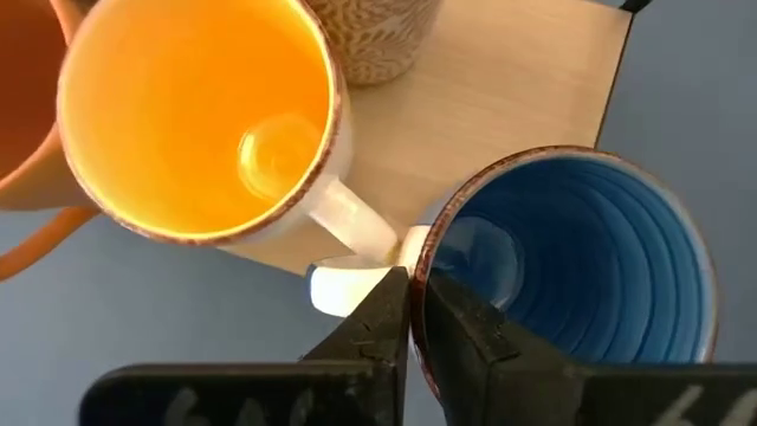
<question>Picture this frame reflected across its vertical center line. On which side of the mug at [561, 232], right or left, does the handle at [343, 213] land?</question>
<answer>Right.</answer>
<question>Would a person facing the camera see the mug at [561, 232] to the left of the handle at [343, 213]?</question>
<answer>Yes.</answer>
